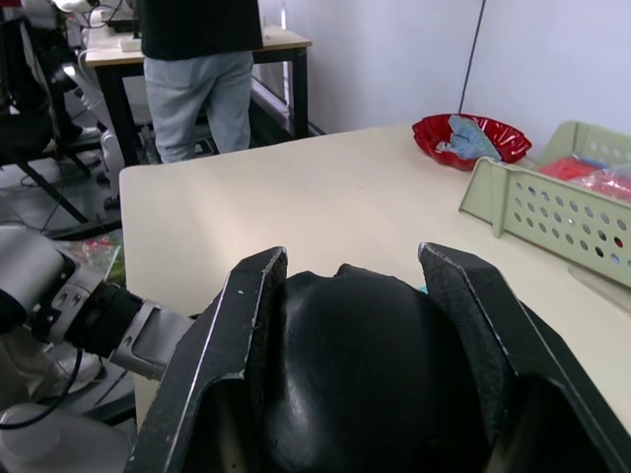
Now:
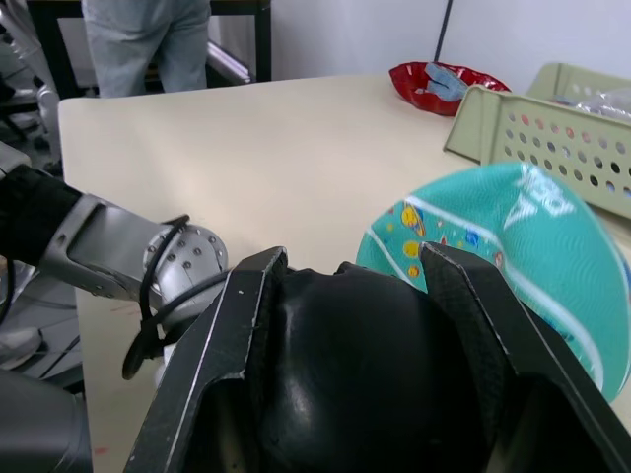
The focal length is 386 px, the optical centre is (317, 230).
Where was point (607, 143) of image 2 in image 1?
[609, 219]
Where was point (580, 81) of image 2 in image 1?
[597, 140]
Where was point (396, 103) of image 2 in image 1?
[420, 159]
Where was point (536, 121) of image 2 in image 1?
[543, 193]
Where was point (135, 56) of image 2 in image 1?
[185, 106]
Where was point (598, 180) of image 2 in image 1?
[604, 252]
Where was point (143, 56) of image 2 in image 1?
[192, 106]
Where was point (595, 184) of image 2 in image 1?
[601, 255]
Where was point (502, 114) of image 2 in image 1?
[510, 185]
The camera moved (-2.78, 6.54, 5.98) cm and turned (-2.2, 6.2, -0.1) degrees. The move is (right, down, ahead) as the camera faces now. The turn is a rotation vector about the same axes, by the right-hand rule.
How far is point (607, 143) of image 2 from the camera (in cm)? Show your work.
In image 1: (609, 219)
Lens distortion: small
With the camera's turn undone = (609, 219) rotated by (2.2, -6.2, 0.1) degrees = (549, 206)
Disparity in y = 206 - 143 = 63 px
Pixels from centre = 206 - 230 = -24 px
Depth = (focal length * move down - pixels from centre * move ahead) / disparity = (386 * 6.54 - (-24) * 5.98) / 63 = (2524.44 - (-143.52)) / 63 = 2667.96 / 63 = 42.3 cm
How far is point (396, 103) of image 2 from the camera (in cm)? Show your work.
In image 1: (420, 159)
Lens distortion: small
With the camera's turn undone = (420, 159) rotated by (2.2, -6.2, 0.1) degrees = (377, 145)
Disparity in y = 145 - 103 = 42 px
Pixels from centre = 145 - 230 = -85 px
Depth = (focal length * move down - pixels from centre * move ahead) / disparity = (386 * 6.54 - (-85) * 5.98) / 42 = (2524.44 - (-508.3)) / 42 = 3032.74 / 42 = 72.2 cm
